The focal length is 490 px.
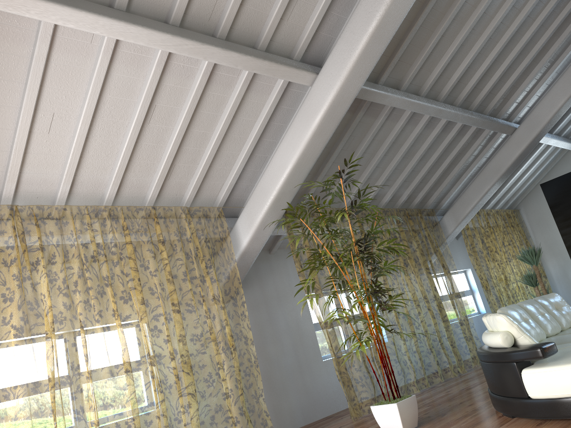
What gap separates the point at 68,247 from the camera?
35.7 ft

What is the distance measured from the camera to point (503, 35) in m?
6.14

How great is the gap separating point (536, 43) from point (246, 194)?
446 centimetres

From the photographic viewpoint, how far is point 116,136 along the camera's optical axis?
426 cm

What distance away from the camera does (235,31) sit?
4.14 meters

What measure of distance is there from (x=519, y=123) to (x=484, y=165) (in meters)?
0.88

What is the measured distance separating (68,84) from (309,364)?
4539 millimetres

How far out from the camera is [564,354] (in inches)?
145

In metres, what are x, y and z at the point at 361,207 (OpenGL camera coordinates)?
(0.73, 0.06, -4.76)

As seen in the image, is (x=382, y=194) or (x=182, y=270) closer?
(x=382, y=194)

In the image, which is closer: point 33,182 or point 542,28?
point 33,182

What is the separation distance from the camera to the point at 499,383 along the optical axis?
152 inches

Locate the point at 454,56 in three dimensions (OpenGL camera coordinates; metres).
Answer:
(2.02, 1.89, -5.92)

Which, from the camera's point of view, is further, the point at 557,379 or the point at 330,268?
the point at 330,268

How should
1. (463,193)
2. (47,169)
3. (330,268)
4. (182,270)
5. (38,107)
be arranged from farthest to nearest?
(182,270) → (463,193) → (330,268) → (47,169) → (38,107)

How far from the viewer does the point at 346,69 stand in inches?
170

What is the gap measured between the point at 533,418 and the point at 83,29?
13.4 feet

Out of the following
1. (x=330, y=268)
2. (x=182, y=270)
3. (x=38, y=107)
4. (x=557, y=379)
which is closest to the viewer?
(x=557, y=379)

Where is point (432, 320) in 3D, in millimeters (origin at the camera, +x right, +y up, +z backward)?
(4151, -2990, -13918)

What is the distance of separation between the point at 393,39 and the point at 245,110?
1.77 metres

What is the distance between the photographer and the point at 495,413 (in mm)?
4140

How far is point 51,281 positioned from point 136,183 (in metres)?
7.10

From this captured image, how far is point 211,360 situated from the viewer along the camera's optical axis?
9155 millimetres
